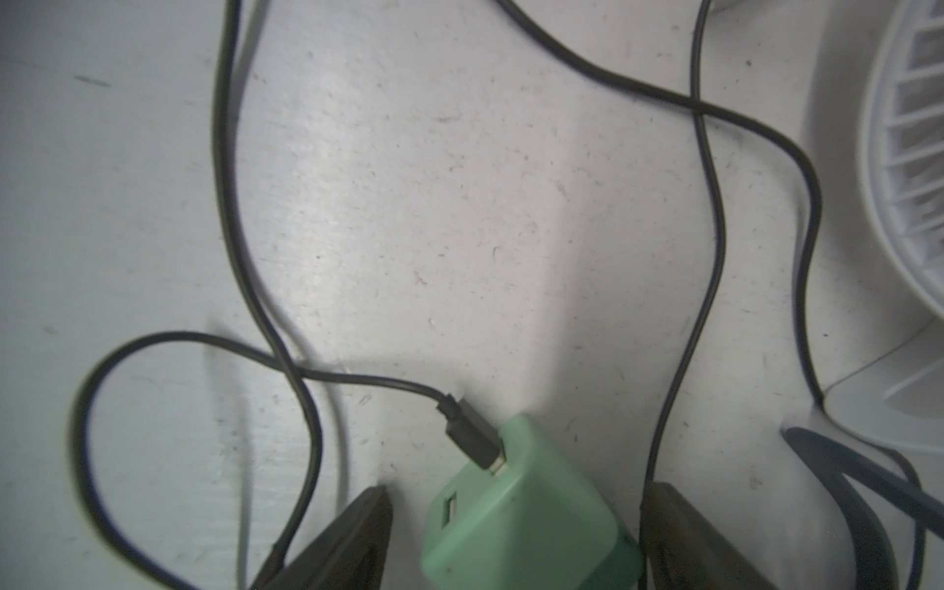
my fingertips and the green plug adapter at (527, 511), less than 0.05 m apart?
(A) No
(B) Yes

B

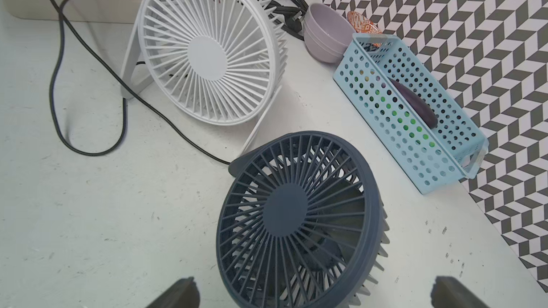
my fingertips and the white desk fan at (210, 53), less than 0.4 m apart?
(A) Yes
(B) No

A

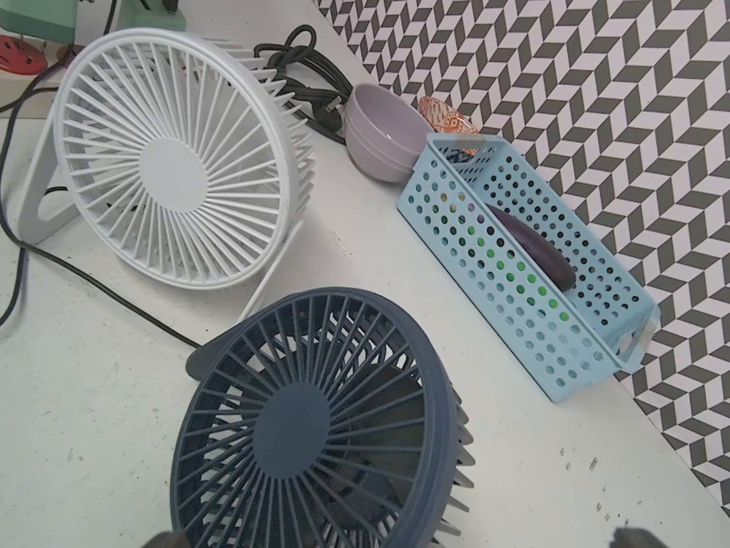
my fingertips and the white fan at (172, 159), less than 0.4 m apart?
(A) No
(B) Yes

B

